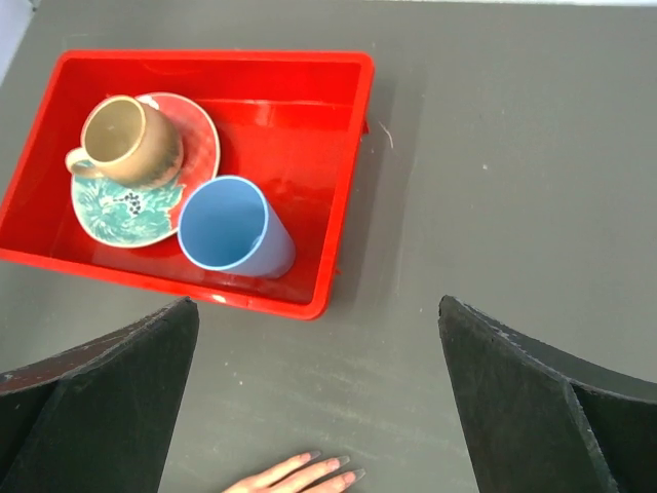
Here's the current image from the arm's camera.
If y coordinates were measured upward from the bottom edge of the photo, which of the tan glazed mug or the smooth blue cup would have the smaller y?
The smooth blue cup
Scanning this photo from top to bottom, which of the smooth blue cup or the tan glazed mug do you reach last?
The smooth blue cup
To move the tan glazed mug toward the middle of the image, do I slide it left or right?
Right
